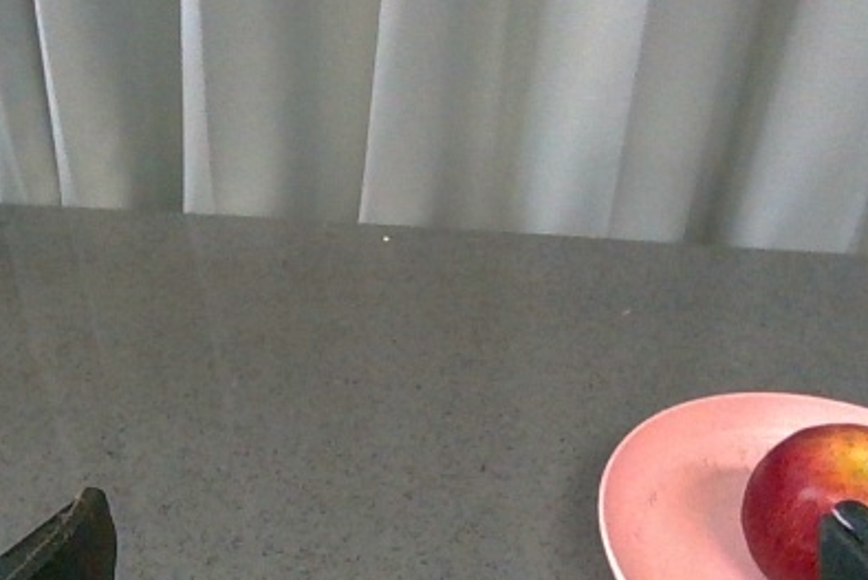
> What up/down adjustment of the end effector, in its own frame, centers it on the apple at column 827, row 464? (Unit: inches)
down 6 in
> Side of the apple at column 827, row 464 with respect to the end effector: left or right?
right
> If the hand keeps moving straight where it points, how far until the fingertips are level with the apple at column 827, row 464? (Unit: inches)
8 in
